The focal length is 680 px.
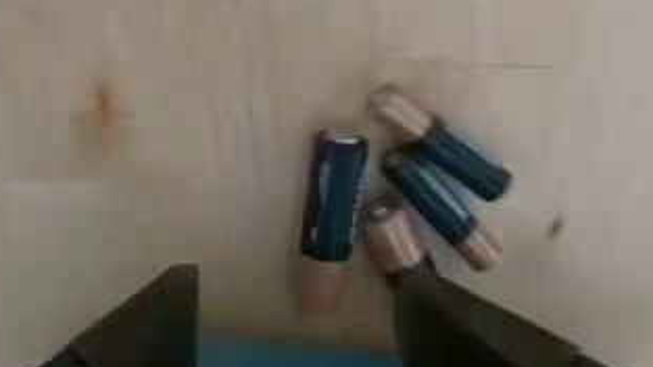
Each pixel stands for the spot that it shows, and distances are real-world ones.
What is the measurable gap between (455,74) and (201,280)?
89 mm

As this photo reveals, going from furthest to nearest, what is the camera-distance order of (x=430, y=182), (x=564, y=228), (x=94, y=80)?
(x=564, y=228) > (x=430, y=182) > (x=94, y=80)

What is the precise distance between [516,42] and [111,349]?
0.460ft

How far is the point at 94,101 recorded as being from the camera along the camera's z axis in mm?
164

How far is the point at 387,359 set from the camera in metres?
0.196

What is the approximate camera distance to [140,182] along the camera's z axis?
0.175 metres

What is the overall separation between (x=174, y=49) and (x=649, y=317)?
0.168m

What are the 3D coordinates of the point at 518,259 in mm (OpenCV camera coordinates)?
(55, 22, 207)

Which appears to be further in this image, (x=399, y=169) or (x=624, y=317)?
(x=624, y=317)

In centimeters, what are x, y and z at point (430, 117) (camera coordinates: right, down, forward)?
(2.6, -1.7, 18.1)

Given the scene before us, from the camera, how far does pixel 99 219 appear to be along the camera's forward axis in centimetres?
17.7

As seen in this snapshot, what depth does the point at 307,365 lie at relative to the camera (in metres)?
0.186

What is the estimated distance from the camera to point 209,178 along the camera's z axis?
178 mm

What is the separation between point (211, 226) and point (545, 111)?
3.74 inches

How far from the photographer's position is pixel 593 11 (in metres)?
0.181

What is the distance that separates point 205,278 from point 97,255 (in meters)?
0.031

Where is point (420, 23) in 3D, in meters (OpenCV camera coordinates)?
(0.023, -0.040, 0.173)

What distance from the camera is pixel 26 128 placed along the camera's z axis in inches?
6.44

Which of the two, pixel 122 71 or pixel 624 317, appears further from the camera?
pixel 624 317

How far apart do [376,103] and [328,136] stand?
0.60 inches

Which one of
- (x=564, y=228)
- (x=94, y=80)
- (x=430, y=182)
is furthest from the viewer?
(x=564, y=228)

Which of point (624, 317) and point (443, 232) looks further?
point (624, 317)

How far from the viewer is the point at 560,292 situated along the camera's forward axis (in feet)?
0.704
